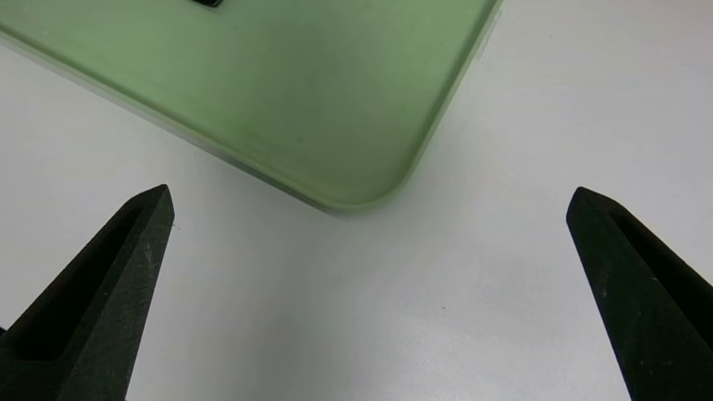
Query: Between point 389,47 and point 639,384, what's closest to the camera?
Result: Point 639,384
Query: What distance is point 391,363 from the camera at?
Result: About 26.8 cm
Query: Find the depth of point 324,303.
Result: About 27.2 cm
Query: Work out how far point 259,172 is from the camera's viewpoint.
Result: About 27.9 cm
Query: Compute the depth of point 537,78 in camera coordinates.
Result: About 29.0 cm
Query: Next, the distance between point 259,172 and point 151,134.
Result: About 6.5 cm
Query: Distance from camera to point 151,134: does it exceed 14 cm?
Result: Yes
